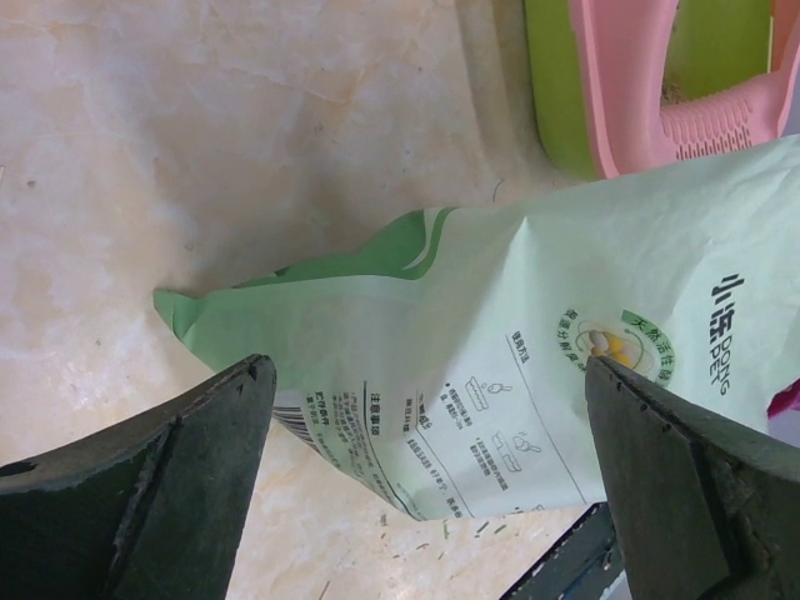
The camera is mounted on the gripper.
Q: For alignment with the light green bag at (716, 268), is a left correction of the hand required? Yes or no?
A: no
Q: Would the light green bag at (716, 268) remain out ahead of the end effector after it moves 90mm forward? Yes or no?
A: no
